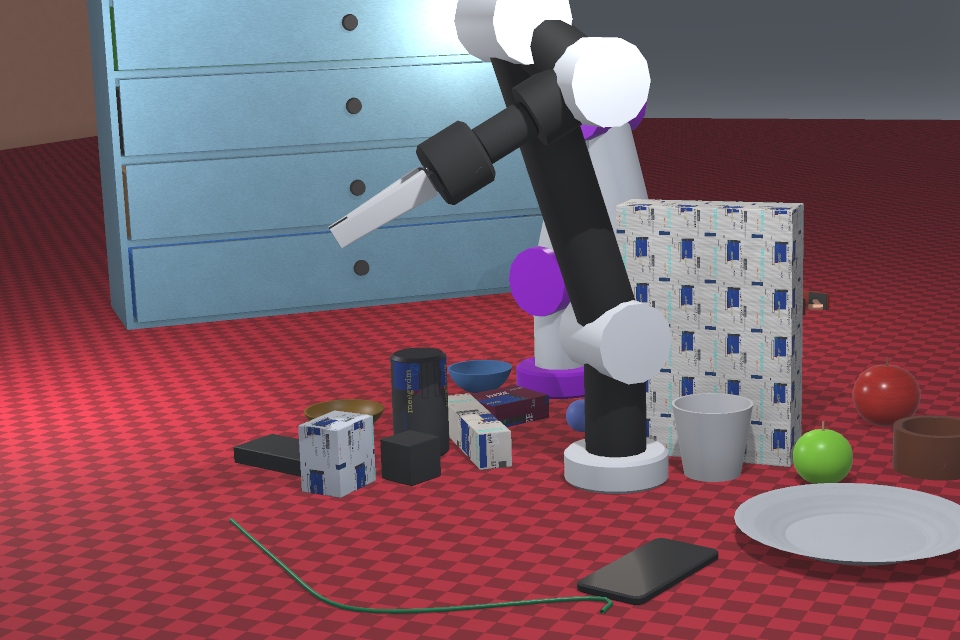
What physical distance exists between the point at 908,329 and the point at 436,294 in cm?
82.5

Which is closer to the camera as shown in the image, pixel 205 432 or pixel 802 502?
pixel 802 502

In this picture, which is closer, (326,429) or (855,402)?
(326,429)

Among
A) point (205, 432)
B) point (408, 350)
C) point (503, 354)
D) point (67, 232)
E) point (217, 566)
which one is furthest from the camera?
point (67, 232)

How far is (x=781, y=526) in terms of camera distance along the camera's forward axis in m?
1.585

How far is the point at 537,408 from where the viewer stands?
2.020m

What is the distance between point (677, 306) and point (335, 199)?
104.3cm

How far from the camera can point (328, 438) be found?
172.9 cm

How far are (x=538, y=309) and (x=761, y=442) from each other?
0.423 meters

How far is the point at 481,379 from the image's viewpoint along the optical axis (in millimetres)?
2140

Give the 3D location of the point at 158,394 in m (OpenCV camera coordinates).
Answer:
(-0.447, 0.104, 2.217)

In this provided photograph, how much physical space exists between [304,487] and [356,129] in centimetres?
107.9

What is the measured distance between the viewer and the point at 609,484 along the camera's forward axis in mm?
1716

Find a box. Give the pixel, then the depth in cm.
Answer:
(479, 433), 181.5 cm

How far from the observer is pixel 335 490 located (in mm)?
1739

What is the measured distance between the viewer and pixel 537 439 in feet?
6.357

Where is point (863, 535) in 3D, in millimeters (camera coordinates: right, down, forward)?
(375, 211, 1558)

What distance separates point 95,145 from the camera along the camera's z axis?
603.2cm
